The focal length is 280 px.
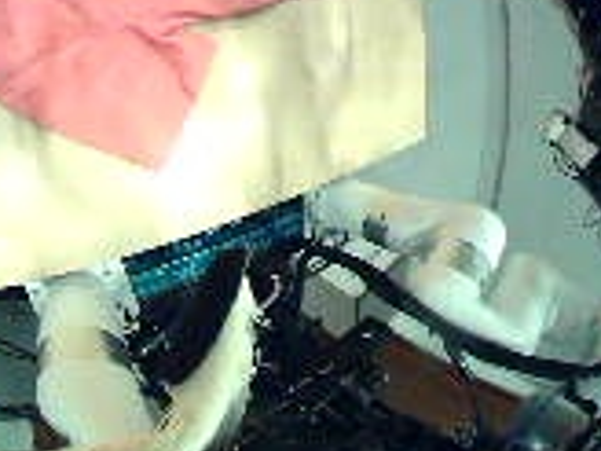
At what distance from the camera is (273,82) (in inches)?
13.05

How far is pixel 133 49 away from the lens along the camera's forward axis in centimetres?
19.5

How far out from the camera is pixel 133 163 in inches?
10.01

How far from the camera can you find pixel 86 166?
0.225 metres

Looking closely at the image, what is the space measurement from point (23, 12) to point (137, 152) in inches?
7.17

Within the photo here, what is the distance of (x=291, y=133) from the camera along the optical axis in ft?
1.277

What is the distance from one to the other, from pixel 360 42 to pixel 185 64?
34.0 cm

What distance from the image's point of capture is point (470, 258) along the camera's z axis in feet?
1.088

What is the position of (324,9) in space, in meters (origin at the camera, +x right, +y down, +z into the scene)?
(0.051, -0.319, 0.338)

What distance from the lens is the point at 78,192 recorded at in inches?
9.07

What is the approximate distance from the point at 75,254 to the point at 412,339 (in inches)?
64.98

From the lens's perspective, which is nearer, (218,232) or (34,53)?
(34,53)

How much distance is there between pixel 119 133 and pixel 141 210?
0.094 m

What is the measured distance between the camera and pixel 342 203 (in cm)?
48.9

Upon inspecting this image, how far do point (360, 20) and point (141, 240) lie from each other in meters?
0.494

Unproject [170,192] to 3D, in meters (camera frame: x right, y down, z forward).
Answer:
(-0.150, -0.032, 0.302)

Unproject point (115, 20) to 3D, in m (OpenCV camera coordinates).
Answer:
(-0.171, -0.180, 0.169)

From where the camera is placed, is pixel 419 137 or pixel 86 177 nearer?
pixel 86 177

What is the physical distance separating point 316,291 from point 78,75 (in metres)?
1.345

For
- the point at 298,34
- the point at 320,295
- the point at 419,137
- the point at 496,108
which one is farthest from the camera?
the point at 320,295

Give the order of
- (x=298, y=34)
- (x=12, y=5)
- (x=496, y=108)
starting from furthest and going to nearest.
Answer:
(x=496, y=108) → (x=298, y=34) → (x=12, y=5)

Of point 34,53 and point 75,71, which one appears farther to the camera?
point 75,71

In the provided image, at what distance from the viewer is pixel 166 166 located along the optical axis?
285 millimetres
